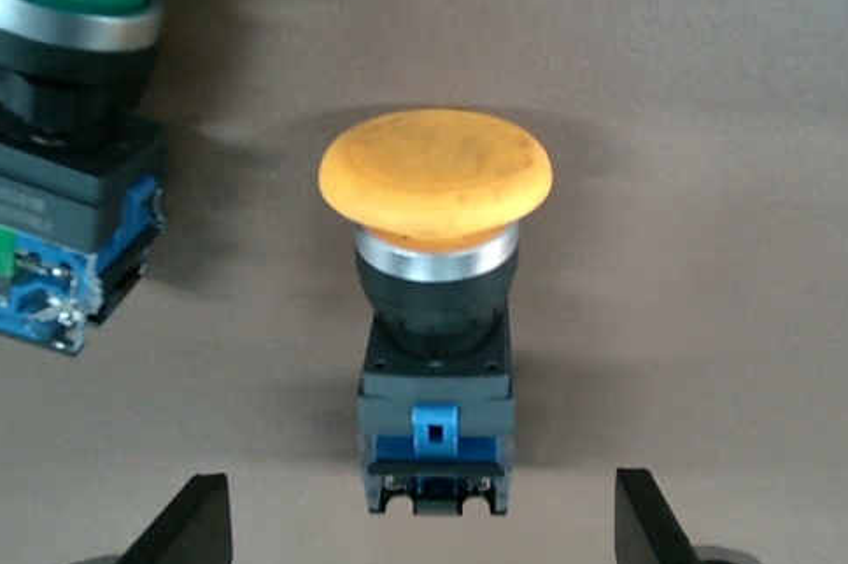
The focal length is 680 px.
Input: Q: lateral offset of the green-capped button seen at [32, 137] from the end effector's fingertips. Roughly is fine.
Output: left: 6 centimeters
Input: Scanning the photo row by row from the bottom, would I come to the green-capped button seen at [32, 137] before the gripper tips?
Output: no
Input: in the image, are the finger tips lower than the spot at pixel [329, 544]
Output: no
